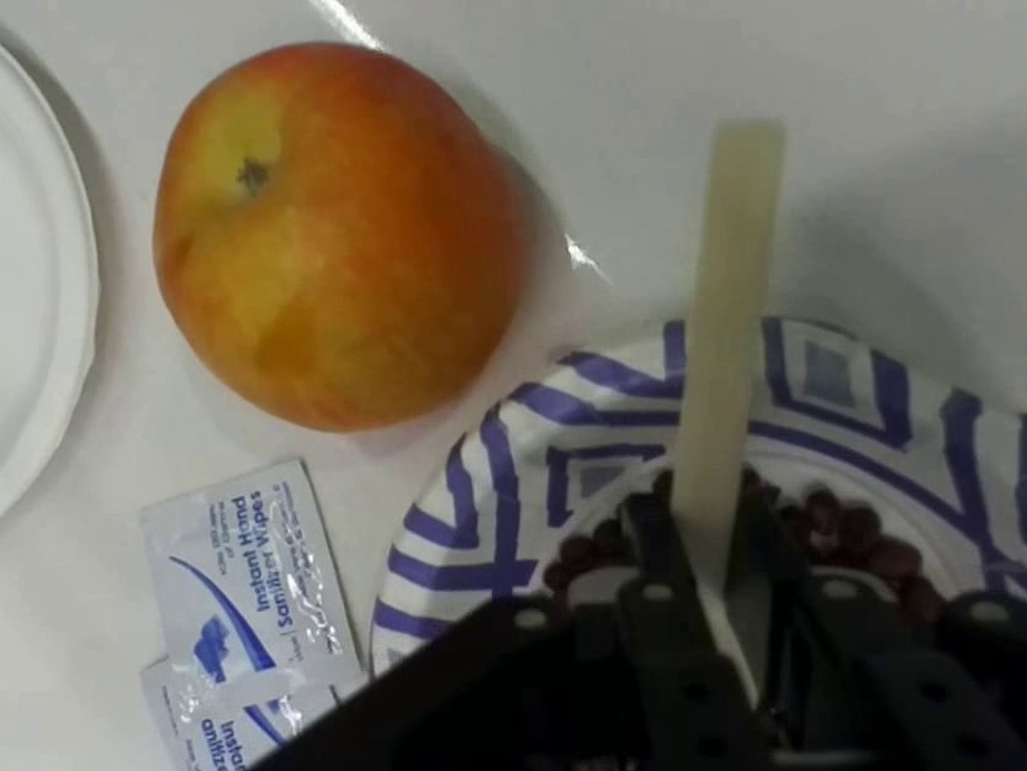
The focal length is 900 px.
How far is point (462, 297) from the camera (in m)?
0.171
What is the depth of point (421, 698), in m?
0.103
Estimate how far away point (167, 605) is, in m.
0.238
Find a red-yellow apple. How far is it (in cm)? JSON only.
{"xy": [342, 238], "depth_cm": 15.6}
